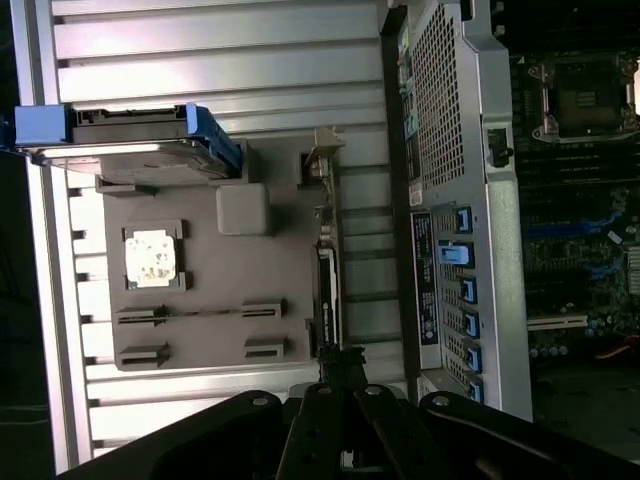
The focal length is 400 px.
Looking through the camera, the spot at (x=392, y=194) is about 354 millimeters away.
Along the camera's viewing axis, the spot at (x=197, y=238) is 360 millimeters out.
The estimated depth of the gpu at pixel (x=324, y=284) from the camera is 288 millimeters.
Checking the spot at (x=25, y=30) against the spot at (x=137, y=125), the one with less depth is the spot at (x=137, y=125).
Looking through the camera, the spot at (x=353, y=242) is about 370 millimeters away.
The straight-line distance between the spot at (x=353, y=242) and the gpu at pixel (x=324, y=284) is 92 millimeters.
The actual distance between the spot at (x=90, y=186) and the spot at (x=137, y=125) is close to 192 millimeters.
